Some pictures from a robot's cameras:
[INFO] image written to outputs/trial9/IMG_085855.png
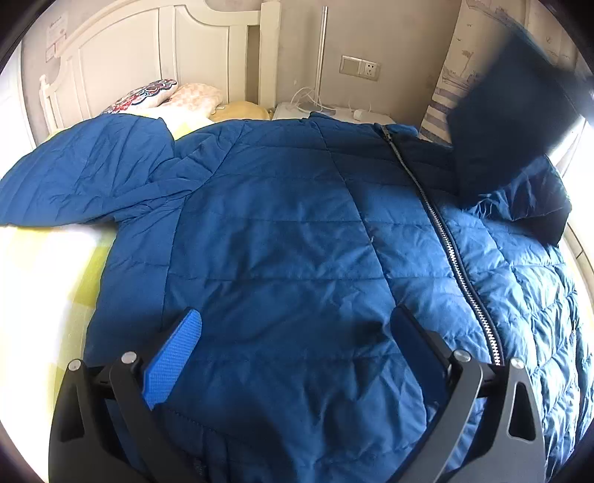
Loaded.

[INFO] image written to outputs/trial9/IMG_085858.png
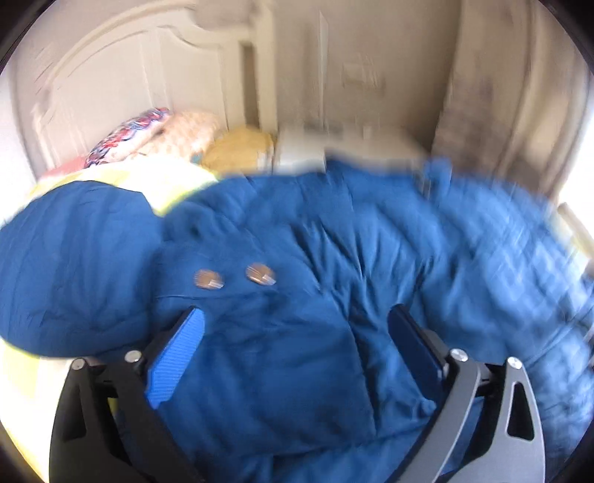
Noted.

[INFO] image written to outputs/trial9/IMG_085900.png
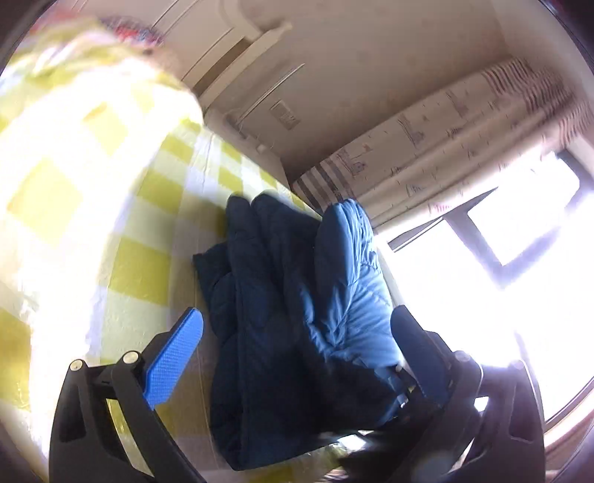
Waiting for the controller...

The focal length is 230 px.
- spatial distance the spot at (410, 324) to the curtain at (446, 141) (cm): 113
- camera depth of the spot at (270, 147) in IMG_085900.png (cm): 125
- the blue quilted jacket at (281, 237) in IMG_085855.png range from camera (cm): 15
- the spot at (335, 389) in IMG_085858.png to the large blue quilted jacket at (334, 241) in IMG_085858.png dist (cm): 10
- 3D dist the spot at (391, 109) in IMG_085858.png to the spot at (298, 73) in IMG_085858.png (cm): 43
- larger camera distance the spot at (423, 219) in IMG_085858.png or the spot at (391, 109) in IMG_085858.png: spot at (391, 109) in IMG_085858.png
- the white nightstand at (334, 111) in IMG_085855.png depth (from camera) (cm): 82
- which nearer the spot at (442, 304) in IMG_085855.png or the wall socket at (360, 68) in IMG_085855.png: spot at (442, 304) in IMG_085855.png
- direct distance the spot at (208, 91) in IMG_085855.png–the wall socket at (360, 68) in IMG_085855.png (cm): 65
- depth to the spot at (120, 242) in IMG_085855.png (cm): 13
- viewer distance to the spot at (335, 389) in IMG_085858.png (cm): 10
